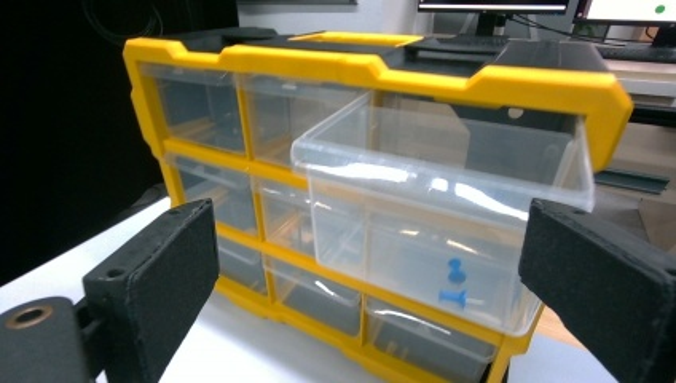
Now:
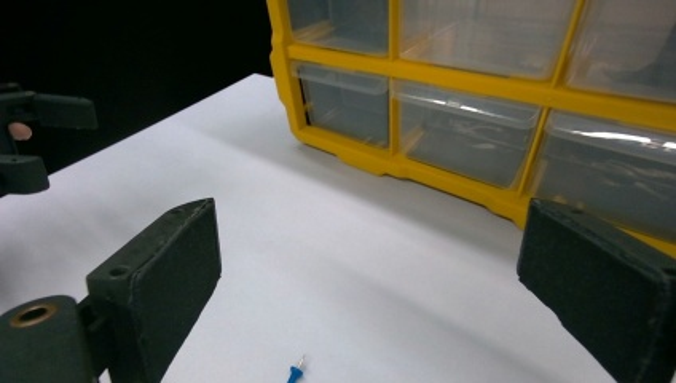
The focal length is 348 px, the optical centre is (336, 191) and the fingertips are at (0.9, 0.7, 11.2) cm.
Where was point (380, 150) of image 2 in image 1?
[262, 297]
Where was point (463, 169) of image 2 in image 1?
[323, 320]
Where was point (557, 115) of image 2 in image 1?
[370, 300]
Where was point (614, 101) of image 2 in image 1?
[398, 298]
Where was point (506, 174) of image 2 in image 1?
[352, 325]
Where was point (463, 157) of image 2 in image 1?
[321, 309]
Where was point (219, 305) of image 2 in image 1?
out of view
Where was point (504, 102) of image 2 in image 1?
[338, 286]
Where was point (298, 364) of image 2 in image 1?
out of view
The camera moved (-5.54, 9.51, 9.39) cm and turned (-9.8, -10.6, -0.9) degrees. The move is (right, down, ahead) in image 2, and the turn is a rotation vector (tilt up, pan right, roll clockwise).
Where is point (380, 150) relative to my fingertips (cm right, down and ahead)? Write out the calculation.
Same point in image 1: (262, 297)
Lens distortion: small
With the camera's turn undone = (262, 297) rotated by (9.8, 10.6, 0.9) degrees = (328, 232)
Parallax in y = 232 - 150 = 82 px
Pixels from centre = 232 - 191 = 41 px
Depth = (focal length · move down - pixels from centre · move ahead) / parallax = (348 · 9.51 - 41 · 9.39) / 82 = (3309.48 - 384.99) / 82 = 2924.49 / 82 = 35.7 cm
Right of the camera = (x - centre x) · depth / focal length = (380 - 336) · 35.7 / 348 = 4.5 cm
Down from the camera = (y - centre y) · depth / focal length = (150 - 191) · 35.7 / 348 = -4.2 cm
From the fingertips = (right, down, depth) - fingertips = (4.5, -4.2, 35.7) - (0.9, 0.7, 11.2) = (3.6, -4.9, 24.5) cm
Between the fingers? no
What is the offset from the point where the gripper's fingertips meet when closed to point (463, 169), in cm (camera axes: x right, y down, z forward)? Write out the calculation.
Same point in image 1: (323, 320)
Lens distortion: small
With the camera's turn undone = (323, 320) rotated by (9.8, 10.6, 0.9) degrees = (386, 257)
Parallax in y = 257 - 169 = 88 px
Pixels from centre = 257 - 191 = 66 px
Depth = (focal length · move down - pixels from centre · move ahead) / parallax = (348 · 9.51 - 66 · 9.39) / 88 = (3309.48 - 619.74) / 88 = 2689.74 / 88 = 30.6 cm
Right of the camera = (x - centre x) · depth / focal length = (463 - 336) · 30.6 / 348 = 11.2 cm
Down from the camera = (y - centre y) · depth / focal length = (169 - 191) · 30.6 / 348 = -1.9 cm
From the fingertips = (right, down, depth) - fingertips = (11.2, -1.9, 30.6) - (0.9, 0.7, 11.2) = (10.3, -2.6, 19.4) cm
Between the fingers? no
